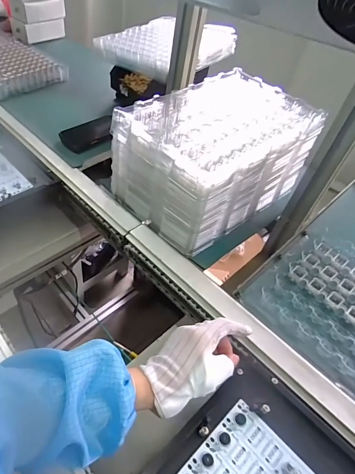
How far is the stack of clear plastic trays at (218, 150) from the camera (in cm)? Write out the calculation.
Opposite edges: (111, 126), (324, 126)
Physical size ≈ 39.8 cm
Size in pixels = 324 - 111 = 213 px
Focal length ≈ 310 px
Depth = focal length * physical size / size in pixels = 310 * 39.8 / 213 = 57.9 cm
